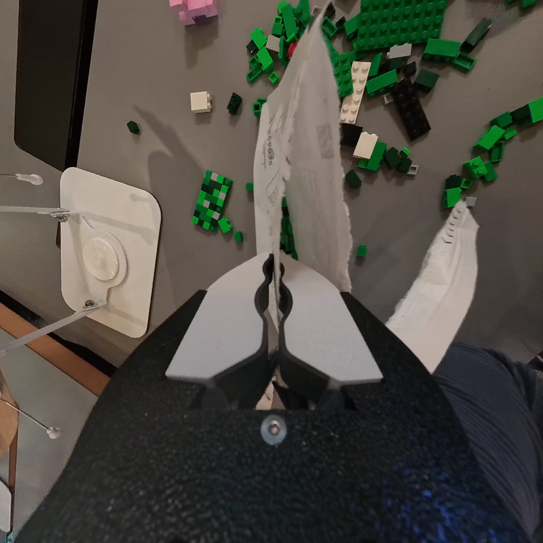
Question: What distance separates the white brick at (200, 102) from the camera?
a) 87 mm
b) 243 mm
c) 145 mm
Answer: b

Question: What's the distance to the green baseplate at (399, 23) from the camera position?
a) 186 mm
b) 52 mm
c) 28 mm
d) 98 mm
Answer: a

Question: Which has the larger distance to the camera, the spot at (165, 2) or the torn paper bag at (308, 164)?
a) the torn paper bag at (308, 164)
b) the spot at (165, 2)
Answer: b

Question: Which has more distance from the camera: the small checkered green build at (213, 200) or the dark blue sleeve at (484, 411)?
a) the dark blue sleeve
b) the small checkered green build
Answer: b

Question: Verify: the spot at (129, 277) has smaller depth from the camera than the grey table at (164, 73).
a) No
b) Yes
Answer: a

